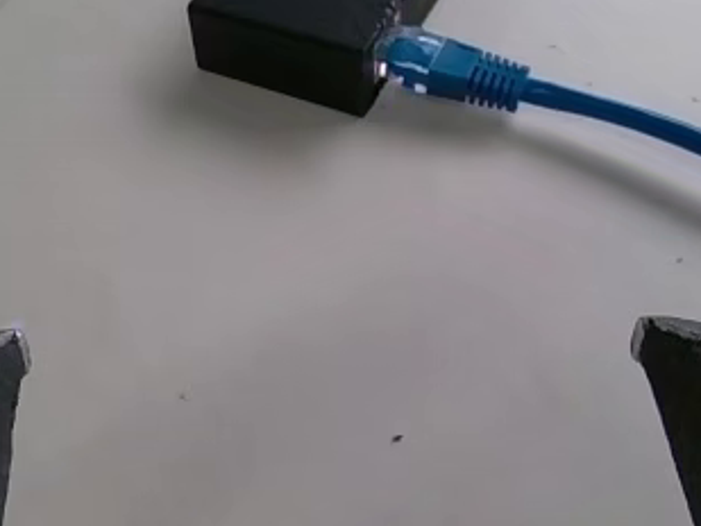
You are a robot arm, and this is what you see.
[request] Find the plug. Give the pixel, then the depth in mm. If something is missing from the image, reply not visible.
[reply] <450, 71>, 208 mm
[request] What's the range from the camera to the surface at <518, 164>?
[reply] Roughly 204 mm.
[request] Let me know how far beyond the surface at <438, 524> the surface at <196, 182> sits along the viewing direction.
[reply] Roughly 54 mm.
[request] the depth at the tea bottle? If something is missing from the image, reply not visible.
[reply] not visible
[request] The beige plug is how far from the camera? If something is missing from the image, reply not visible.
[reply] not visible
